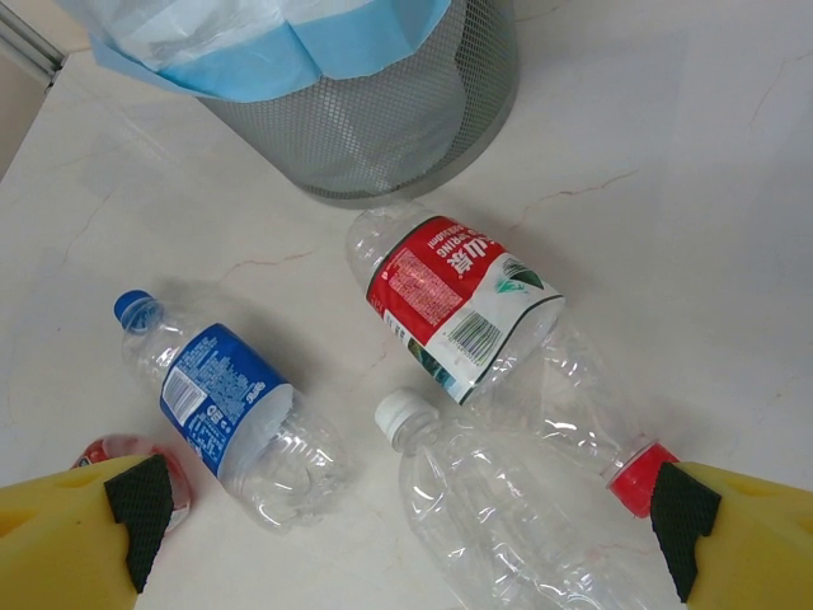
To move the view from the red cap at (633, 486) over to the white cap at (404, 400), should the frame pan left or right?
left
To nest the red label at (427, 278) onto the red cap at (633, 486), which horizontal direction must the red label at (427, 278) move as the camera sees it: right or left?
right
